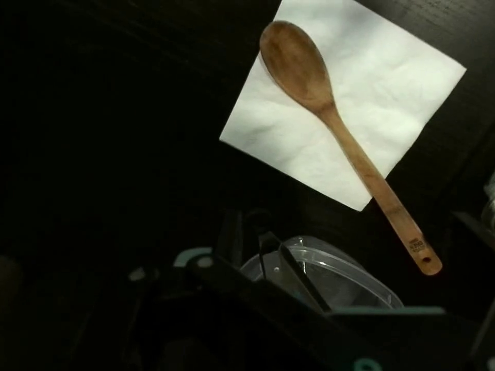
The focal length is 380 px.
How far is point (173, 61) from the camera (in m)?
0.353
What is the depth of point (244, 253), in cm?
42.2
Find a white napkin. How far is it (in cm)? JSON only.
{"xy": [394, 76], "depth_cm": 33.7}
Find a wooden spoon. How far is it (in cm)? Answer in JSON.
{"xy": [294, 61], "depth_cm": 33.2}
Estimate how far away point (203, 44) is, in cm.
34.4
